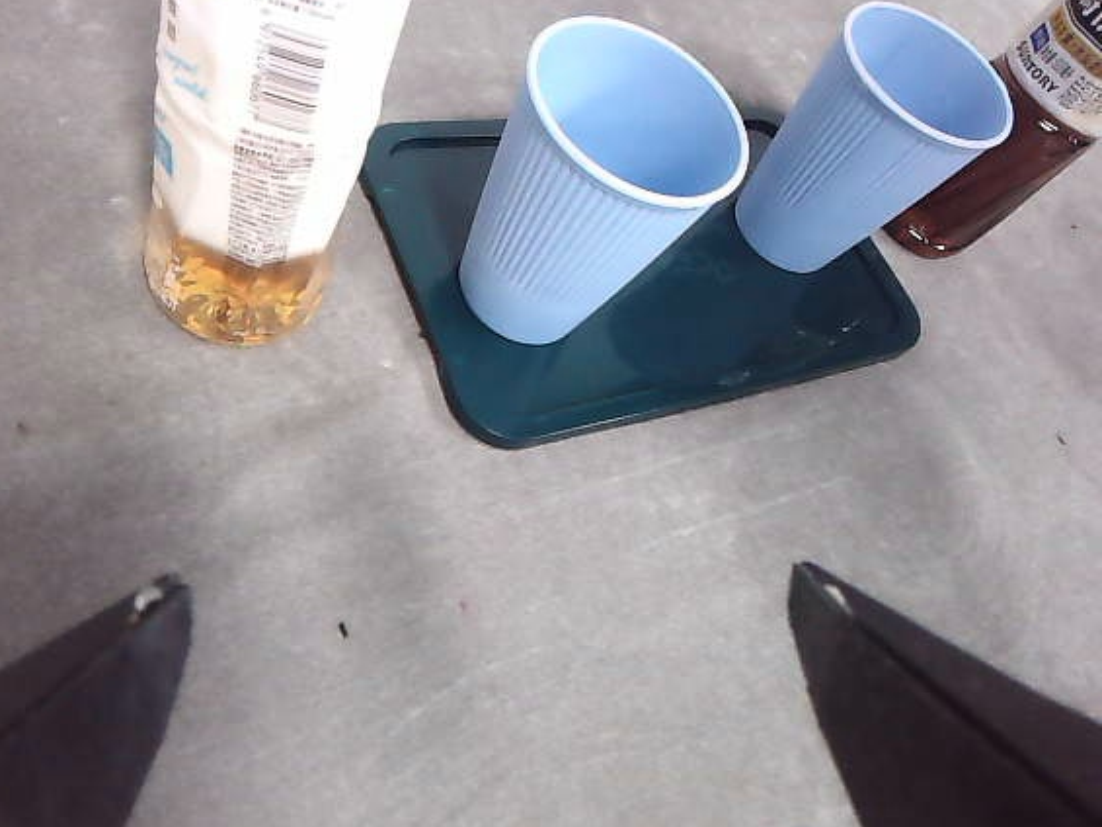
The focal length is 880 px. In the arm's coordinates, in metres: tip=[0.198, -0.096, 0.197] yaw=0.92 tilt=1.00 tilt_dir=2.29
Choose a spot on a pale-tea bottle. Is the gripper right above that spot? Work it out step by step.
Pale-tea bottle: at (274, 108)
Going straight down, the gripper lands at: (317, 813)
Error right in the picture ≈ -0.045 m
Error up in the picture ≈ 0.144 m
Picture right, in the arm's axes = (cos(yaw), sin(yaw)) = (cos(0.92), sin(0.92)) = (0.606, 0.796)
Picture up, in the arm's axes = (-sin(yaw), cos(yaw)) = (-0.796, 0.606)
Move = error right · picture right + error up · picture up = -0.045 · (0.606, 0.796) + 0.144 · (-0.796, 0.606) = (-0.142, 0.051) m
New position = tip + move = (0.198, -0.096) + (-0.142, 0.051) = (0.056, -0.045) m
Length of the move = √((-0.142)² + 0.051²) = 0.151 m
Lined up (within 0.02 m)? 0.151 ≥ 0.02, so no
